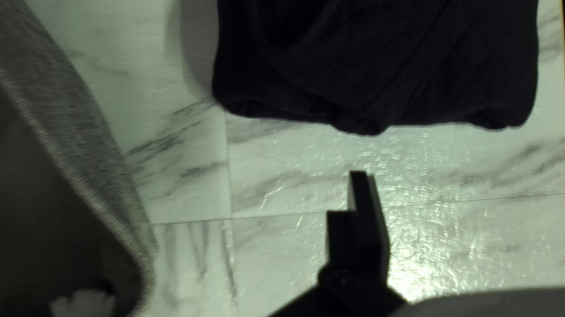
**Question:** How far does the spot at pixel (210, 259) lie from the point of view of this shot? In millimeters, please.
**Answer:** 336

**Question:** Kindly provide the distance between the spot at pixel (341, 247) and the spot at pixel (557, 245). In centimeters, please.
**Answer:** 36.5

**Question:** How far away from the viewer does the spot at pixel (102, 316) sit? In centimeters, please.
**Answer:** 24.9

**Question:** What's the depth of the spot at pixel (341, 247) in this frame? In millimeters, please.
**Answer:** 116

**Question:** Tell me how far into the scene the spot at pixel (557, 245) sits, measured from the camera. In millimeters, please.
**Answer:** 393

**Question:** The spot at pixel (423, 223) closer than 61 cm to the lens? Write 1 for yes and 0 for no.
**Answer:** 1

